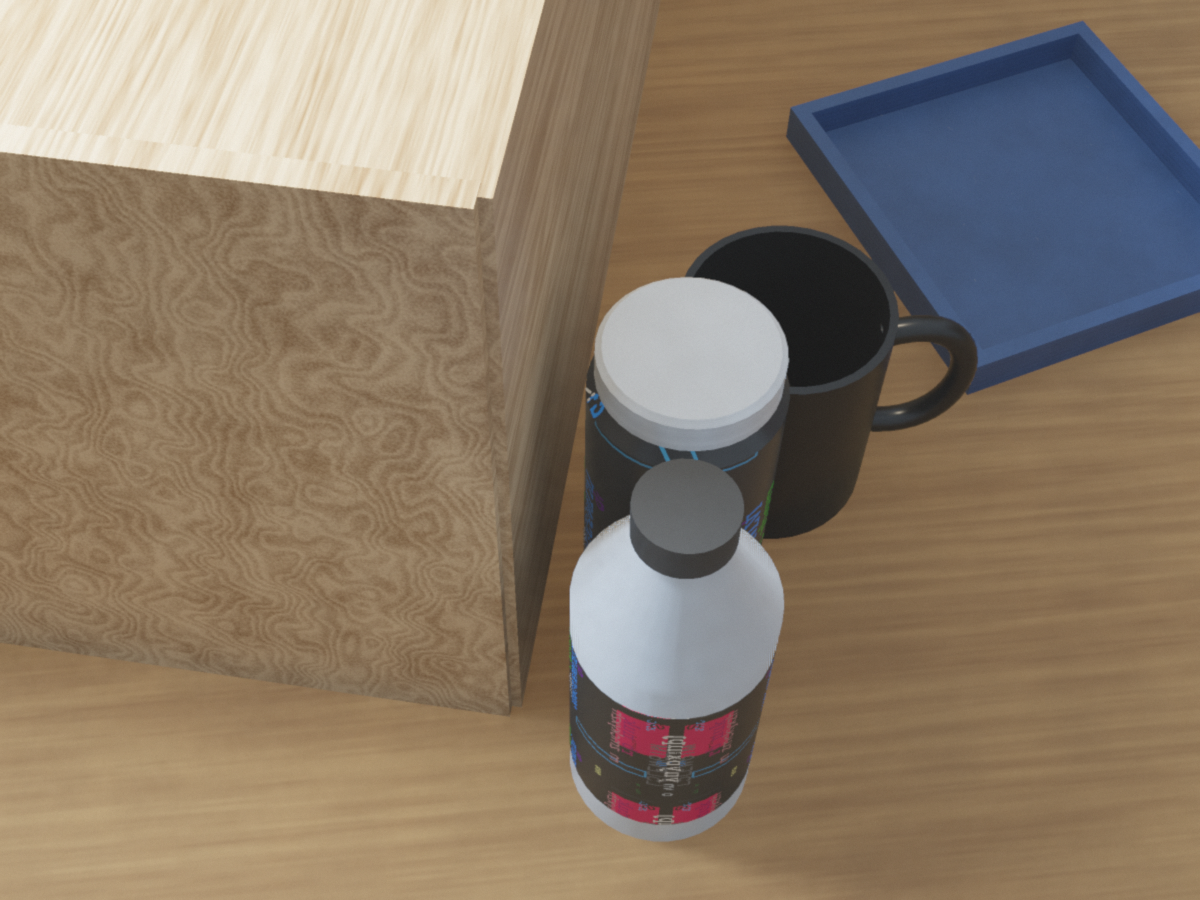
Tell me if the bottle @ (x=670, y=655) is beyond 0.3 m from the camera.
yep
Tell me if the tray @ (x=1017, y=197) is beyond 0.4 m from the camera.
yep
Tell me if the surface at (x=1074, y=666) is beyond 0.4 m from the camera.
yep
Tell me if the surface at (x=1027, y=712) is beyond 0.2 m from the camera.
yep
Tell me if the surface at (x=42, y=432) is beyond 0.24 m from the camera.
yep
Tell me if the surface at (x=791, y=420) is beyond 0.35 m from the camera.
yep
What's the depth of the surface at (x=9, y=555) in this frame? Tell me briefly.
Approximately 0.509 m.
